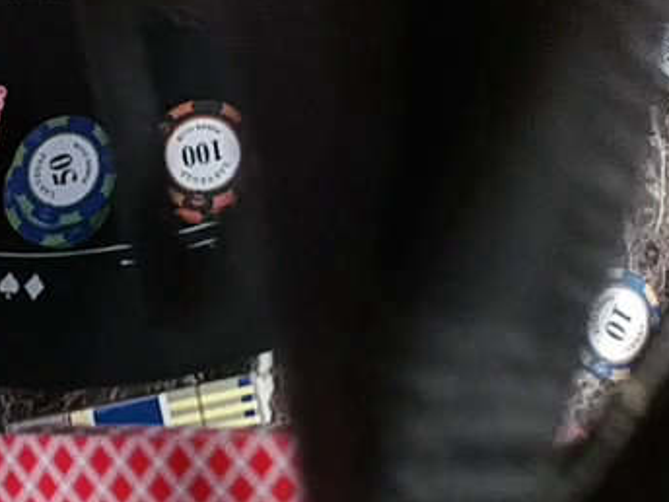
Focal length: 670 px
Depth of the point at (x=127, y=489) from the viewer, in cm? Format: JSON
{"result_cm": 5.8}
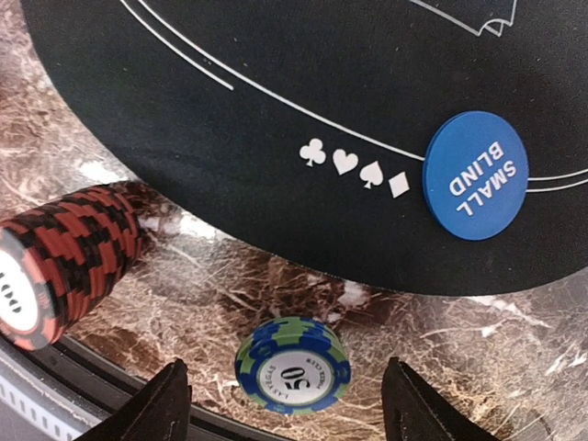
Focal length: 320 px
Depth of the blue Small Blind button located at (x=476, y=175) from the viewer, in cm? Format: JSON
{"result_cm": 10.0}
